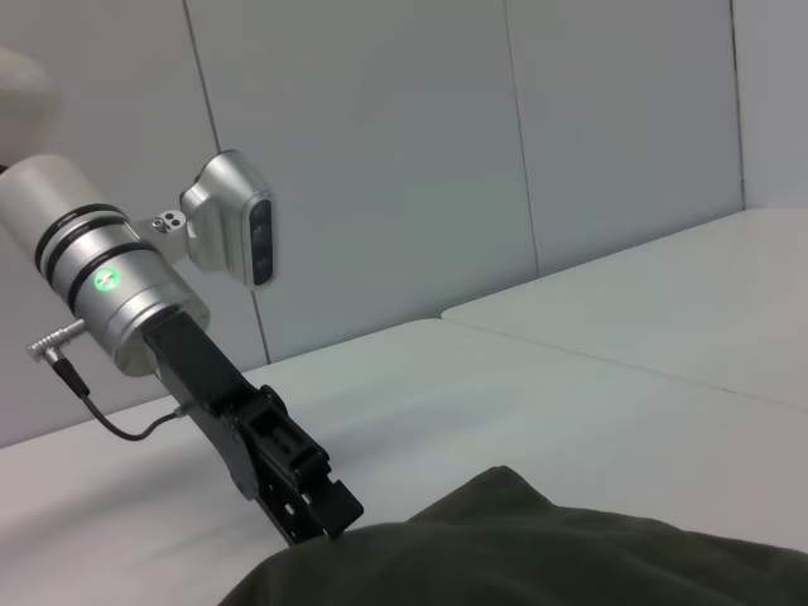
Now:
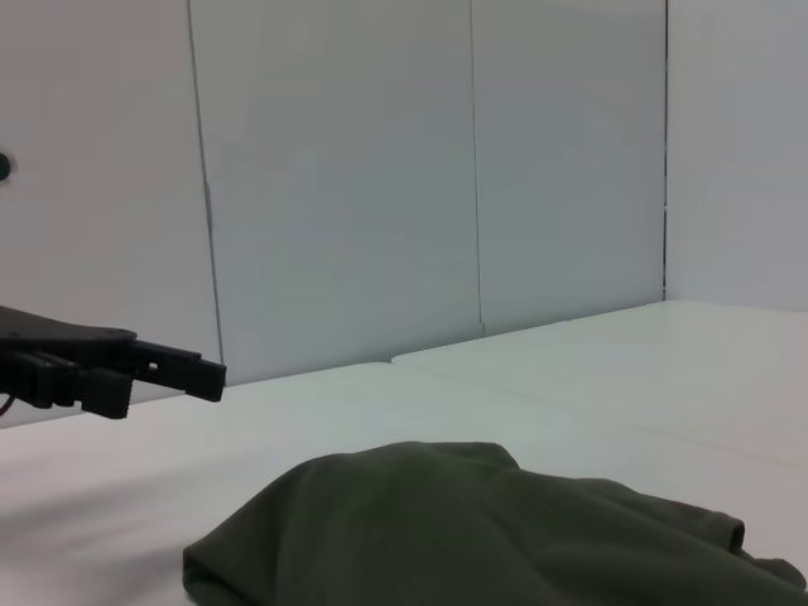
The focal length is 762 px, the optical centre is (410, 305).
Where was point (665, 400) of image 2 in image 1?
[734, 349]
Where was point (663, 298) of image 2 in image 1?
[742, 207]
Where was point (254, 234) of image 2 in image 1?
[277, 201]
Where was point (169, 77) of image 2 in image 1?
[163, 46]
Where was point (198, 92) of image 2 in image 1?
[197, 58]
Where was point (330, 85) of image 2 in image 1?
[339, 26]
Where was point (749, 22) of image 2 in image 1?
out of view
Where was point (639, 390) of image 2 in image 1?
[705, 337]
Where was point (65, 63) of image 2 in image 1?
[50, 49]
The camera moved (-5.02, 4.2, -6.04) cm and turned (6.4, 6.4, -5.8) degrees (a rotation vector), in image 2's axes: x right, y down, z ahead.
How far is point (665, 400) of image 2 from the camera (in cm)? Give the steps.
In image 1: (734, 349)
Lens distortion: small
Corrected for the turn = (734, 349) rotated by (-6.4, -6.4, 5.8) degrees = (632, 459)
Disparity in y = 459 - 400 = 59 px
Pixels from centre = 459 - 305 = 154 px
Depth = (focal length × move down - pixels from centre × move ahead) / disparity = (762 × 4.2 - 154 × (-6.04)) / 59 = (3200.4 - (-930.16)) / 59 = 4130.56 / 59 = 70.0 cm
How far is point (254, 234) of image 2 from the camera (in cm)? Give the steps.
In image 1: (277, 201)
Lens distortion: small
Corrected for the turn = (277, 201) rotated by (-6.4, -6.4, 5.8) degrees = (196, 268)
Disparity in x = 196 - 254 = -58 px
Pixels from centre = 196 - 410 = -214 px
Depth = (focal length × move right - pixels from centre × move ahead) / disparity = (762 × (-5.02) - (-214) × (-6.04)) / (-58) = (-3825.24 - 1292.56) / (-58) = -5117.8 / (-58) = 88.2 cm
